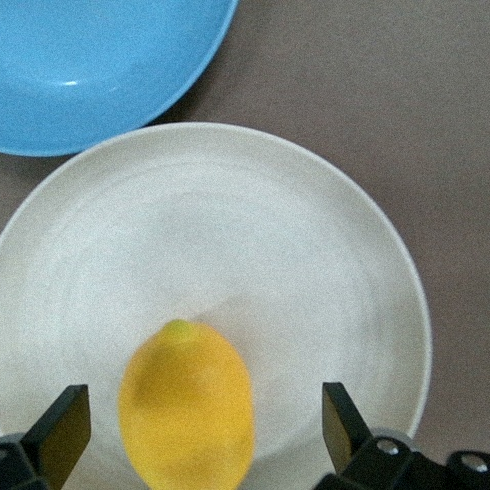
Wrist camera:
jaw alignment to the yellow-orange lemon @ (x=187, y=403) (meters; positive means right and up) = [-0.009, -0.010]
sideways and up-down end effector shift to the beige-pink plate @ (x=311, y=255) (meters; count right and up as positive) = [0.053, 0.050]
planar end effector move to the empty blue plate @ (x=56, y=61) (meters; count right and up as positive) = [-0.084, 0.154]
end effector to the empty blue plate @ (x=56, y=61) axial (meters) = 0.069
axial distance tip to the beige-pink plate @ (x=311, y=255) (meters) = 0.047
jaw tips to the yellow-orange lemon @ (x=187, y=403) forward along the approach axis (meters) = 0.008
